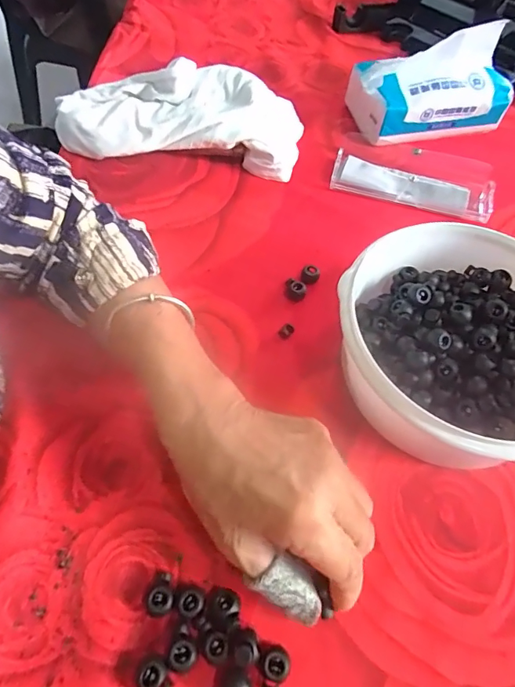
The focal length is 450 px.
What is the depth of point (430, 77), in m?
0.447
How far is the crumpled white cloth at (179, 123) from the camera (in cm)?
45.6
